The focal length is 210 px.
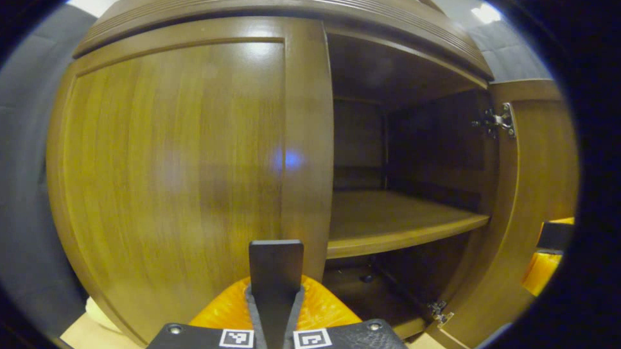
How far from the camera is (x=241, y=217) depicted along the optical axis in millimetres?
129

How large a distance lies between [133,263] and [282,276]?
141 millimetres

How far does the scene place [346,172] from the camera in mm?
520

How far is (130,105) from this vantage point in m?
0.108

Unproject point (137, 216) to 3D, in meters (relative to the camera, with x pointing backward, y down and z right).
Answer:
(-0.116, 0.038, -0.134)

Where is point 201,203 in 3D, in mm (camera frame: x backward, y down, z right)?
(-125, 23, -74)

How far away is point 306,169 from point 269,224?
49mm

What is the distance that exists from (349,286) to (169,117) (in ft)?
1.835

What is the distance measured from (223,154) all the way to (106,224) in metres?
0.136

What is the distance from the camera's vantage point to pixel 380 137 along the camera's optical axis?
1.757ft

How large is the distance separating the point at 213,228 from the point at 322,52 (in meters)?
0.171

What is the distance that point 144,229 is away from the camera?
0.118m

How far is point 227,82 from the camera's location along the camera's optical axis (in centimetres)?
12.6

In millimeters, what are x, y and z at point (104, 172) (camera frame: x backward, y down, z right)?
(-105, -3, -167)

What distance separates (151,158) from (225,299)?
123mm

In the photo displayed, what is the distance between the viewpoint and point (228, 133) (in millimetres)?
129

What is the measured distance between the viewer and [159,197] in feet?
0.392

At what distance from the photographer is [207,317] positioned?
0.073m
